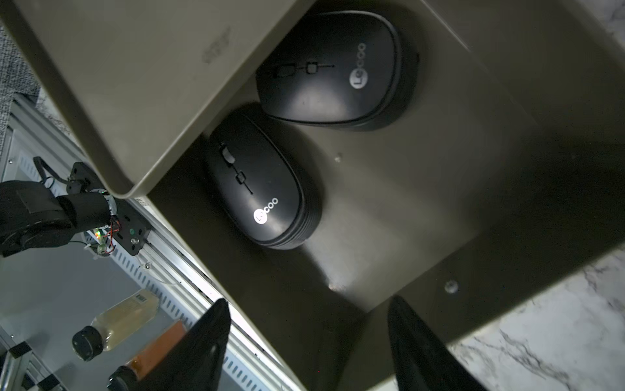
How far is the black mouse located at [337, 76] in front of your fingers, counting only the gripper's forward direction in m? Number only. 0.08
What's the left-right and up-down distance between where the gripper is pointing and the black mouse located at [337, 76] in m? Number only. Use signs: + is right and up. (0.02, 0.09)
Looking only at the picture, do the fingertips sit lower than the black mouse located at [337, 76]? yes
